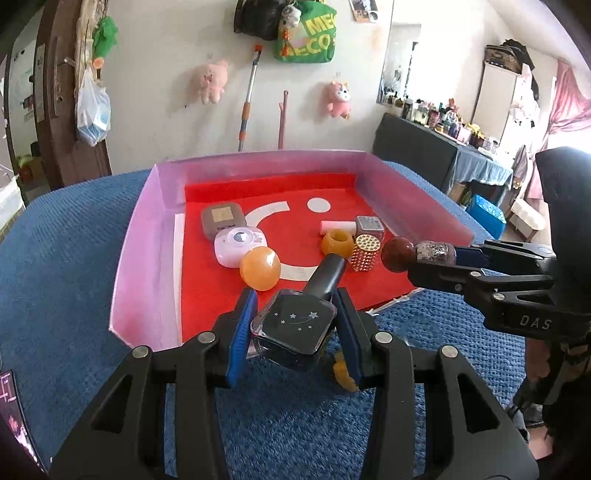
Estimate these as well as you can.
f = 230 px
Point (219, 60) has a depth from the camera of 89.5 cm.
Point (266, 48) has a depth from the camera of 91.7 cm.
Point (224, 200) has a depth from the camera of 29.7 cm.
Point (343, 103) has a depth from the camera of 118.2 cm.
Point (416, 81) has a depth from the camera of 126.9 cm.
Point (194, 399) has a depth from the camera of 4.7 cm.
